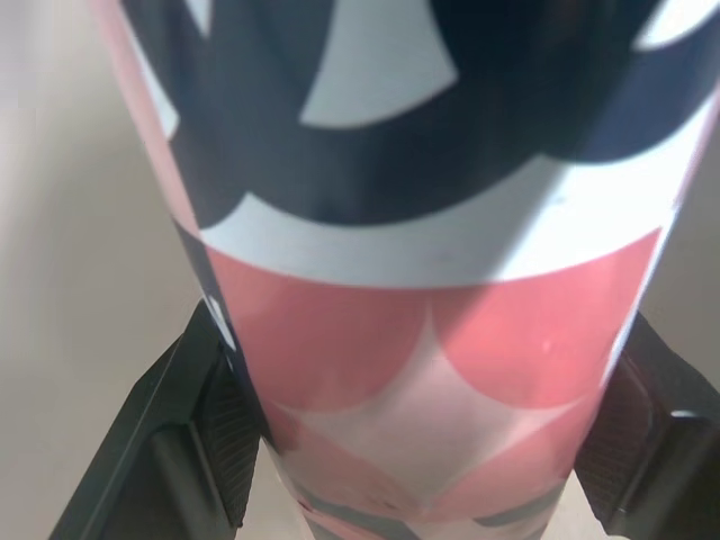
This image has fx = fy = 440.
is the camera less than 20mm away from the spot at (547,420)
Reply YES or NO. NO
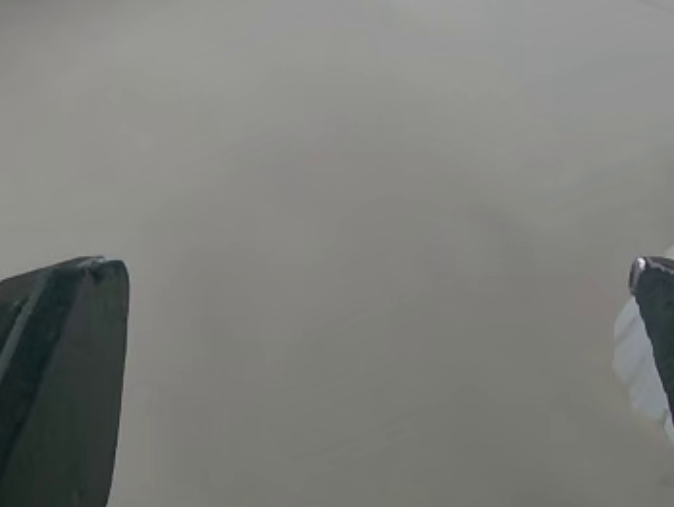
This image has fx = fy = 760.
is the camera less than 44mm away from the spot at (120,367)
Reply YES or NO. NO
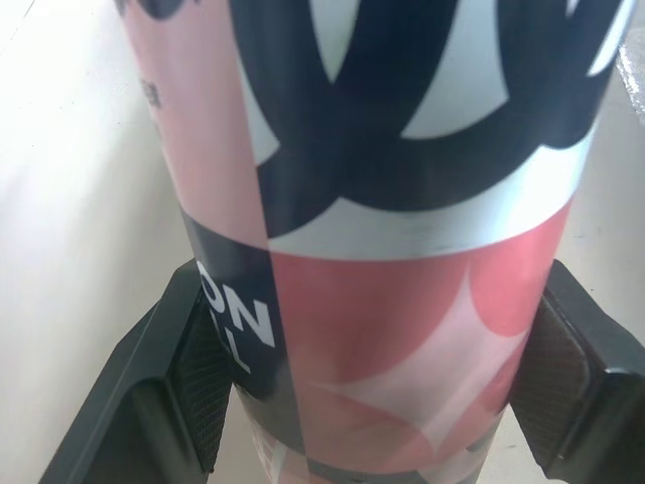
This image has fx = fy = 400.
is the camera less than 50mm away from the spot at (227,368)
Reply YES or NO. NO
